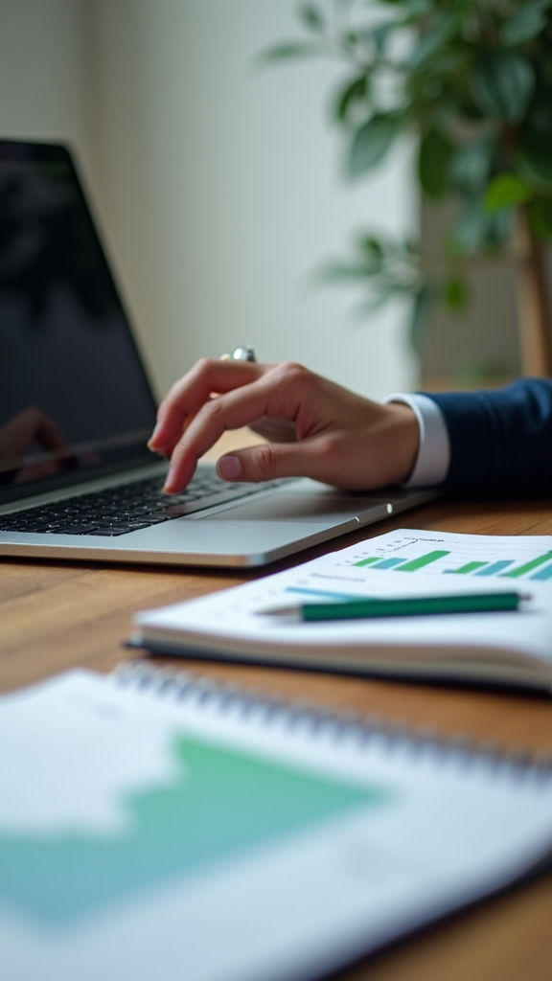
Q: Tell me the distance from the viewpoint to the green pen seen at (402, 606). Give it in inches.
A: 33.4 in
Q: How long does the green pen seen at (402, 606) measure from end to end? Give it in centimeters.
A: 13.5 cm
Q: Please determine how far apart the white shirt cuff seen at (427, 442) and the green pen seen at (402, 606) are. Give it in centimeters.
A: 35.7 cm
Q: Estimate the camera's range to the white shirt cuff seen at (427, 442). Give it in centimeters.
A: 119.0 cm
